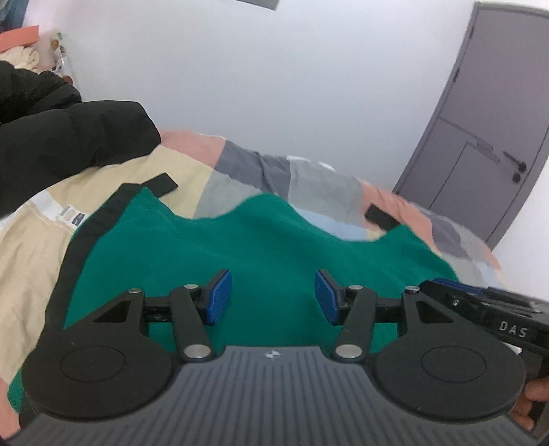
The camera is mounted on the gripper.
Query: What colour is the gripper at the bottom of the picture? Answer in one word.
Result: Black
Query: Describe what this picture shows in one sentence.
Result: A black gripper is in front of a crumpled green cloth with dark trim on a striped fabric surface, with a plain pale wall behind and a hand at the right edge.
Query: the surface at (363, 40) vs the surface at (413, 196), which is further away
Result: The surface at (413, 196).
Query: Check whether the spot seen at (62, 137) lies at a greater depth than the spot seen at (487, 130). Return a boolean.
Result: False
Query: Report the depth value at the surface at (132, 57). Report lengths in cm.
Result: 106.7 centimetres.
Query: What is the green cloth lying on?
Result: The green cloth is lying on a striped, patterned fabric.
Query: the surface at (431, 152) vs the surface at (192, 186), which is further away
Result: The surface at (431, 152).
